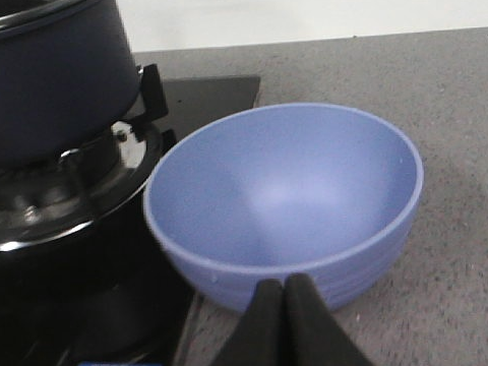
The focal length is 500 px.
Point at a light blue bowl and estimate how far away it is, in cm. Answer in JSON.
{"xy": [278, 191], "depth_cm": 34.9}
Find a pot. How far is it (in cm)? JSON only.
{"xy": [48, 76], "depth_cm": 29.6}
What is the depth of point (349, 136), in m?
0.324
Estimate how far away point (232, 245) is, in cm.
31.4
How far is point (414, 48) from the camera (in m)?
0.556
